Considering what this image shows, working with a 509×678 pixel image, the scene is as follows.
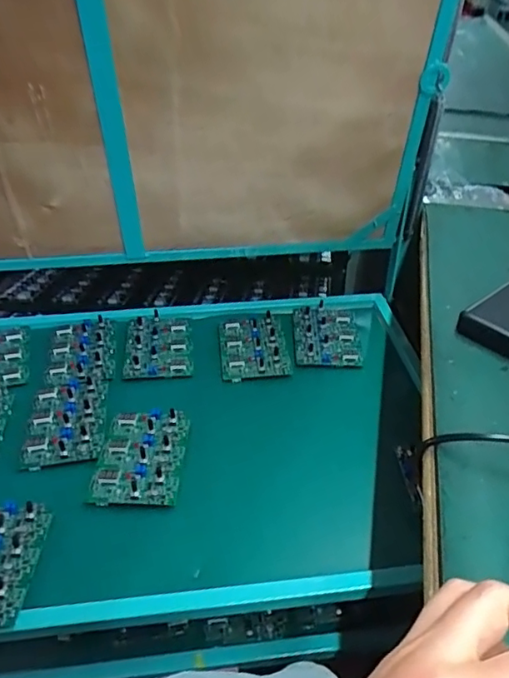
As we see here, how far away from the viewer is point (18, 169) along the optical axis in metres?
0.761

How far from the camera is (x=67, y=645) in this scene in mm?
611

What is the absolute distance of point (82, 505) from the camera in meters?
0.635

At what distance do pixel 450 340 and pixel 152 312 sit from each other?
51.8 centimetres

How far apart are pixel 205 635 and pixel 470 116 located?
3.813 ft

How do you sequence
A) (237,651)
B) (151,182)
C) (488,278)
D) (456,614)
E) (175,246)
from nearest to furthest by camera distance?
(456,614), (237,651), (488,278), (151,182), (175,246)

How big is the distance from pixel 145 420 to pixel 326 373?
278 mm

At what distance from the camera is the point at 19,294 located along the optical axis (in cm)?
126.9

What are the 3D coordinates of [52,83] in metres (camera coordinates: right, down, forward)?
(-0.243, -0.307, 0.672)

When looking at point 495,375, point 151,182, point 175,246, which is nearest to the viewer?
point 495,375

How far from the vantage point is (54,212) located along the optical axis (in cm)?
81.5

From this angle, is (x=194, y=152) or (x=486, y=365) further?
(x=194, y=152)

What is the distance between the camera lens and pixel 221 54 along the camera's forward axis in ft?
2.405

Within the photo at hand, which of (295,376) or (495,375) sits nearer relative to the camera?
(495,375)

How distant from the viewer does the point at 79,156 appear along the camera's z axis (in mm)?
722

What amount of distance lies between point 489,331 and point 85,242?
589 millimetres

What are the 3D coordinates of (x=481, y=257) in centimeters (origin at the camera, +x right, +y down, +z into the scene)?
(30.3, -10.8, 73.6)

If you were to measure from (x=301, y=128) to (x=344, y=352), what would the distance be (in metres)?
0.361

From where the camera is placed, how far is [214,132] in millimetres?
791

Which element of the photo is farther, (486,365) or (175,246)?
(175,246)

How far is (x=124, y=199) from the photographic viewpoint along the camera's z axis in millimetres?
793

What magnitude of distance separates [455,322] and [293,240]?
13.27 inches

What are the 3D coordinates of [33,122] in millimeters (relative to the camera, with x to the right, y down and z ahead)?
(-272, -267, 688)
